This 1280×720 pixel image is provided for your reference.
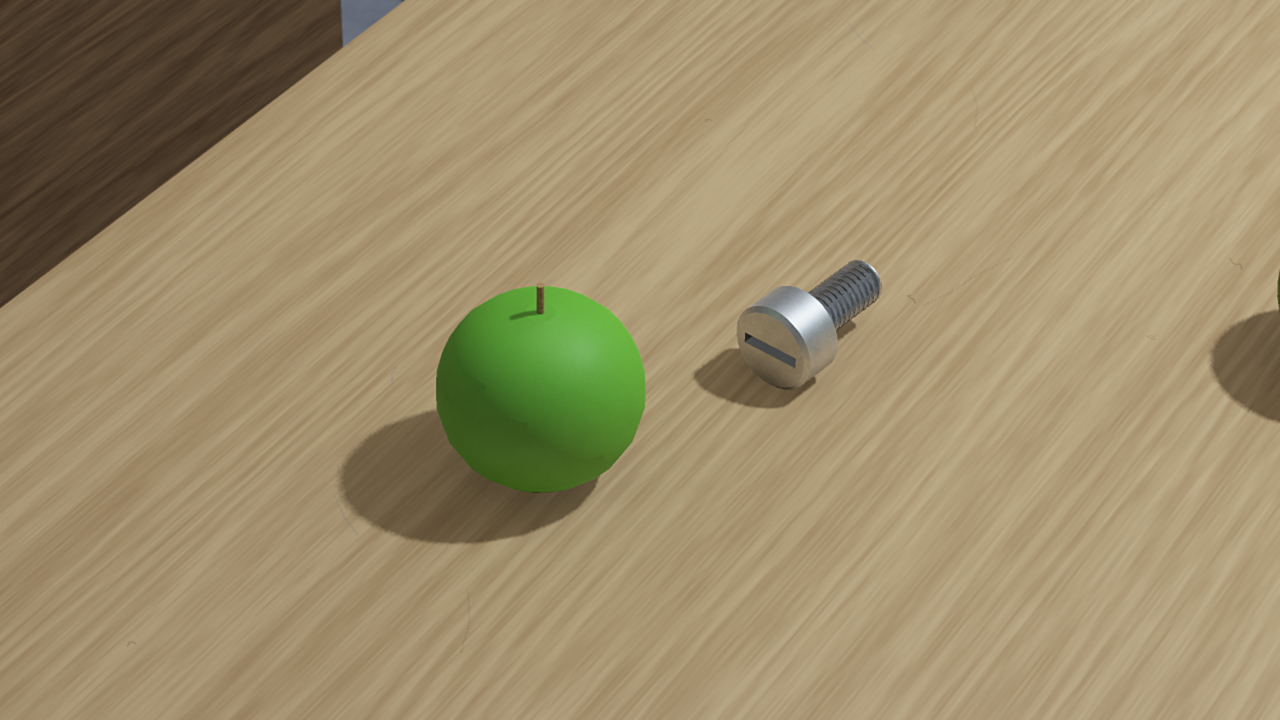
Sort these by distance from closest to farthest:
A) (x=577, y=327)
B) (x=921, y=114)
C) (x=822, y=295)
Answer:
(x=577, y=327) → (x=822, y=295) → (x=921, y=114)

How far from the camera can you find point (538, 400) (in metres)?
0.944

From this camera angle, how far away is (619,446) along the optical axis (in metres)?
0.964

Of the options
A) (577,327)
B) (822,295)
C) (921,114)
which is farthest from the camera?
(921,114)

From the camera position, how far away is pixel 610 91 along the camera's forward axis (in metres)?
1.162

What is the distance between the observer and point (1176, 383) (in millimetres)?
1032

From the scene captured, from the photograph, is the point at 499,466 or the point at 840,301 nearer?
the point at 499,466

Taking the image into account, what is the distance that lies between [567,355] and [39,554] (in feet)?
0.560

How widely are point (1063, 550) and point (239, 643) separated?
0.251 metres

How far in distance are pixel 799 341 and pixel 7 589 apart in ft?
0.847

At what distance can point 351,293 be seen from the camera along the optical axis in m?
1.062

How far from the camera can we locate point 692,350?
104.1cm

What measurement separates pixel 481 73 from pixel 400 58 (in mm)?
32

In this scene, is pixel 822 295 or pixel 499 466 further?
pixel 822 295

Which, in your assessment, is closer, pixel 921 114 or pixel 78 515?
pixel 78 515

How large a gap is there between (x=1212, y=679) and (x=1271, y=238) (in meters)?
0.226

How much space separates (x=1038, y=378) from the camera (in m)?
1.032

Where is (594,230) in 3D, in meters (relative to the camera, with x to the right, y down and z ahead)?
(-0.016, -0.045, 1.093)

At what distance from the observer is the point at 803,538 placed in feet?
3.177

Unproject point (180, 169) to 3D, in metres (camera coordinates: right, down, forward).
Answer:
(-0.244, -0.101, 1.683)

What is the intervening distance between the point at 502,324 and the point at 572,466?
0.048 metres

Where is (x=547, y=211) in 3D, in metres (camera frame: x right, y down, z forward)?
(-0.032, -0.052, 1.101)

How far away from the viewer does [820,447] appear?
3.290 ft
